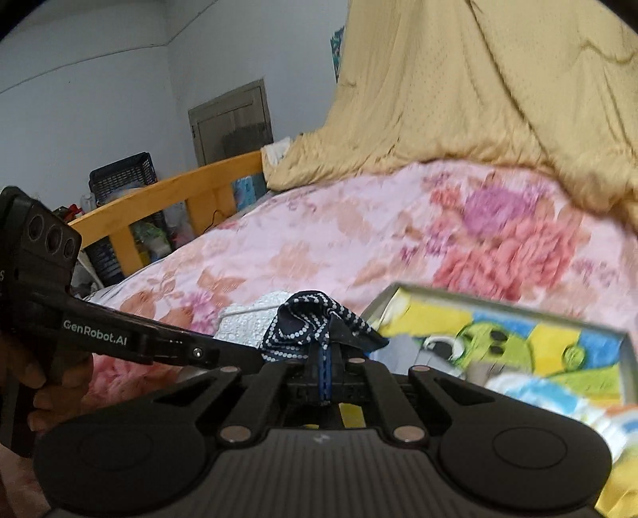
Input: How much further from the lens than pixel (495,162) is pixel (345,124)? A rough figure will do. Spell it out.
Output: Thirty-five centimetres
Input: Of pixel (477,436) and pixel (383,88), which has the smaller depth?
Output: Pixel (477,436)
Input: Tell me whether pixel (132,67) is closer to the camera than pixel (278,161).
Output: No
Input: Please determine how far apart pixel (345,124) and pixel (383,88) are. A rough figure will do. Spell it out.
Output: Eighteen centimetres
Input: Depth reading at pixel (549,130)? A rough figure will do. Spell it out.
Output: Forty-two centimetres
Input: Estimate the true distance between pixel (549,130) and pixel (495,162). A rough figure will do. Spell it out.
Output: Sixteen centimetres
